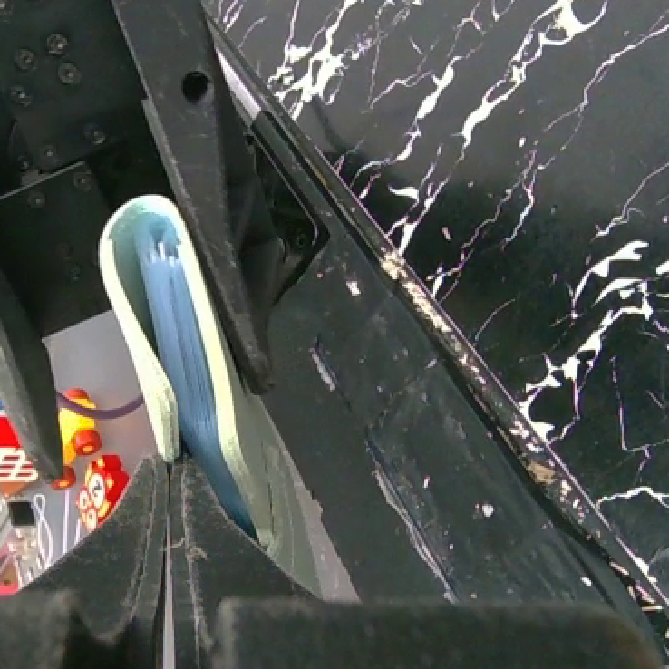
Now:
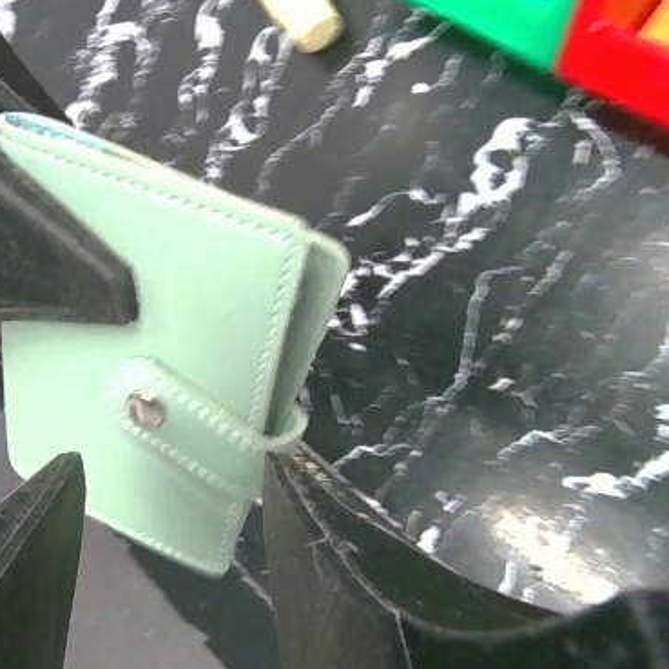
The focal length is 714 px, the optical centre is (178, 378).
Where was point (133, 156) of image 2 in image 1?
moved
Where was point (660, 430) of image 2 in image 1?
out of view
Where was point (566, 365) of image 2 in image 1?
out of view
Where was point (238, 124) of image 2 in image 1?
[569, 6]
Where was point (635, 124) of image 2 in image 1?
out of view
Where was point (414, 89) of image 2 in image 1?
out of view
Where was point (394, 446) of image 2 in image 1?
out of view
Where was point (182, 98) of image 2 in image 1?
out of view
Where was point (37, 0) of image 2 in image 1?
out of view
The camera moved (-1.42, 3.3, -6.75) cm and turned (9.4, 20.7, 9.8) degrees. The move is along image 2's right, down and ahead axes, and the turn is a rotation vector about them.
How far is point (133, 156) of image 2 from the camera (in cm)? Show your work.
In image 1: it moved, so can't triangulate
Estimated depth: about 14.7 cm
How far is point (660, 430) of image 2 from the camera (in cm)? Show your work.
In image 1: out of view, so can't triangulate
Estimated depth: about 30.5 cm
